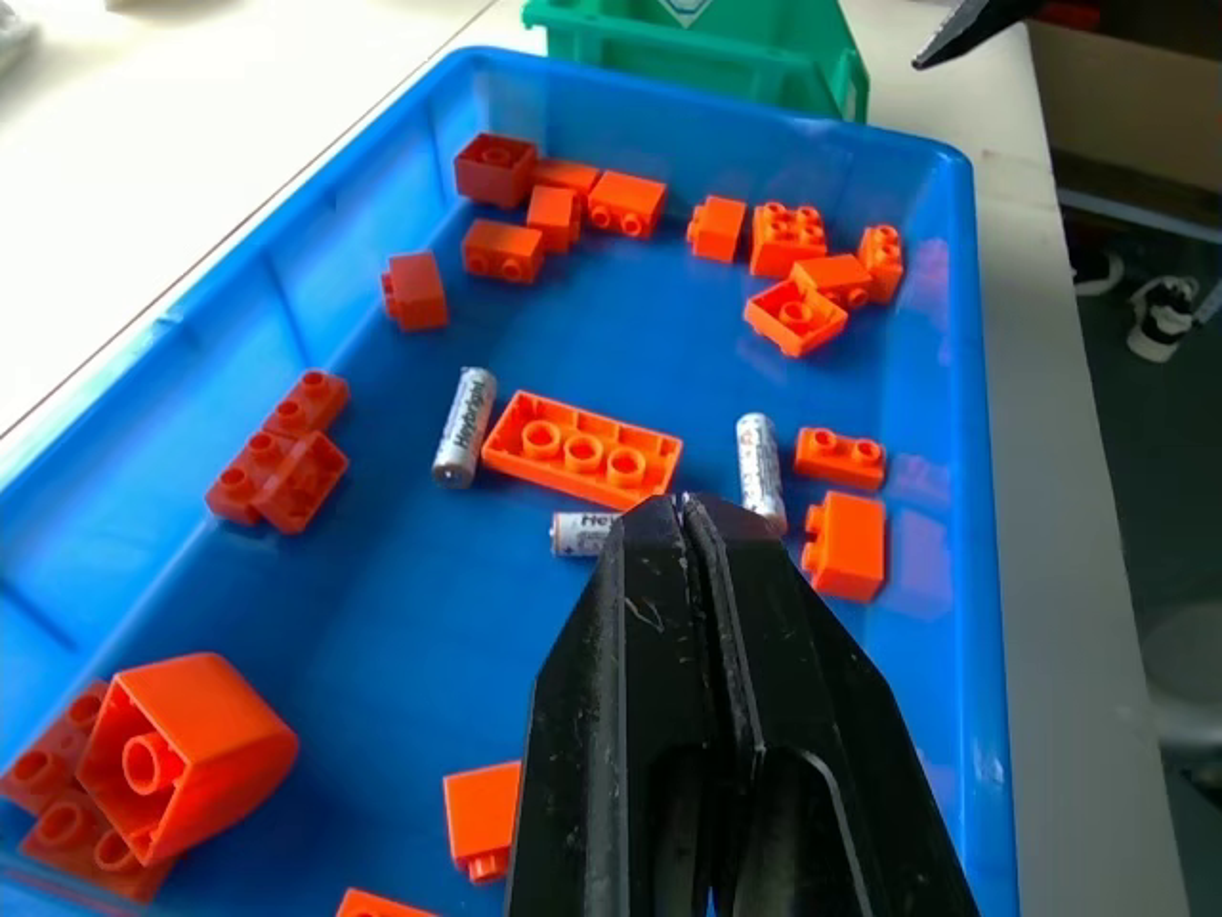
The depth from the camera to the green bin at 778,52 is 13 in.
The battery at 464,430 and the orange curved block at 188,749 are 5 in apart.
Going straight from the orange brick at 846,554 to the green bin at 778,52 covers 9 in.
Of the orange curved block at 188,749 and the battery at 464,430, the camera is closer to the orange curved block.
